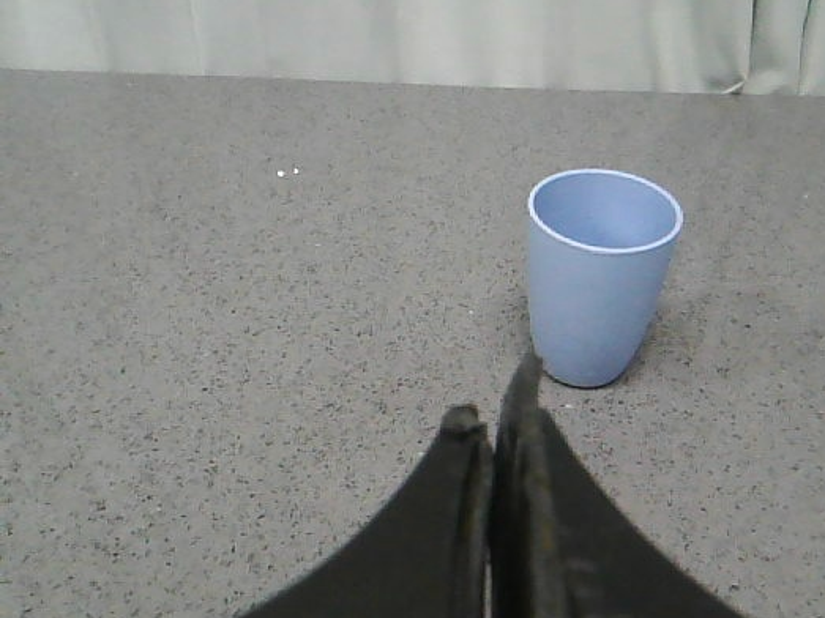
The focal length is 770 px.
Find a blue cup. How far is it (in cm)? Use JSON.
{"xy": [604, 227], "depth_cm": 44.3}
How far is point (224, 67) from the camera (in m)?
0.74
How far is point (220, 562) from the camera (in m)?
0.34
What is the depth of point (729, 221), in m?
0.59
